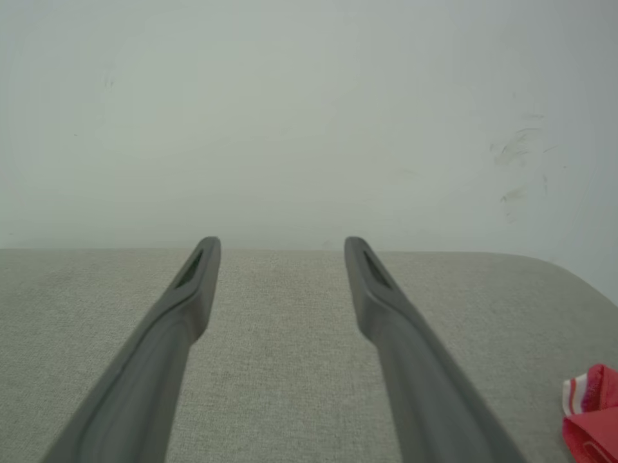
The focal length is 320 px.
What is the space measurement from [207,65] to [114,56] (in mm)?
176

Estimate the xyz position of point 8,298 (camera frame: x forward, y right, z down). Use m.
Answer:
(0.349, -0.375, 0.085)

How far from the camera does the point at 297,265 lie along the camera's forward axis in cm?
42.8

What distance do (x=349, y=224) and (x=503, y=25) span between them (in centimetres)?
41.0

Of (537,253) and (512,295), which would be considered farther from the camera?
(537,253)

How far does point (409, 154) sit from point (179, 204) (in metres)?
0.47

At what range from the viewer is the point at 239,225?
66.4cm

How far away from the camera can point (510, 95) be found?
55.0cm

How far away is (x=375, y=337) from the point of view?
8.3cm

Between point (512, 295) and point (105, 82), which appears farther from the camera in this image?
point (105, 82)

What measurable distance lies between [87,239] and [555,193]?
3.274ft

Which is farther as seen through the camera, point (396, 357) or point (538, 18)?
point (538, 18)

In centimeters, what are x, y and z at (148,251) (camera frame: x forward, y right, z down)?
(47.6, -25.4, 3.2)

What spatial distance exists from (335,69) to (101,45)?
1.380 ft

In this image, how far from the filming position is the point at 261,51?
52.3cm

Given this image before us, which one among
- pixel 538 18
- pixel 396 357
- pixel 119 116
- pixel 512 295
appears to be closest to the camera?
pixel 396 357

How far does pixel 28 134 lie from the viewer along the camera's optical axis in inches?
23.32

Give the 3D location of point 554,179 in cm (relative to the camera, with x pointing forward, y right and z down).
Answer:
(61.3, 45.2, -9.7)

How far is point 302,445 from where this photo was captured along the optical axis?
21.3 cm

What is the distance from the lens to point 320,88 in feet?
1.80

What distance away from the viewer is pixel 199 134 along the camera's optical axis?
583 mm

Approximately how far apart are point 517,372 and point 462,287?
0.405 feet

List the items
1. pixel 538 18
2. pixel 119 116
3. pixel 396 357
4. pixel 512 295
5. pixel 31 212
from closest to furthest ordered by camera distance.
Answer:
pixel 396 357 < pixel 512 295 < pixel 538 18 < pixel 119 116 < pixel 31 212
